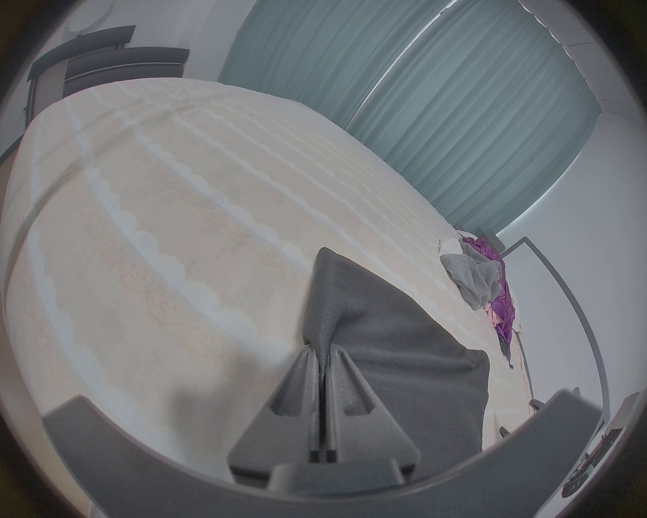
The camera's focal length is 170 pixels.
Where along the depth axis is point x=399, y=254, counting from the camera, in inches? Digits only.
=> 10.6
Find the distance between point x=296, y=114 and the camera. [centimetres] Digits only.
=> 56.4
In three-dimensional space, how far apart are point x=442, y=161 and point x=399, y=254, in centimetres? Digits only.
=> 146.2
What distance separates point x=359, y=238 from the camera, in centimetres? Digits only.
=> 22.8
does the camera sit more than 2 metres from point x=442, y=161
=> No.
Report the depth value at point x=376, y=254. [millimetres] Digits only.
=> 228
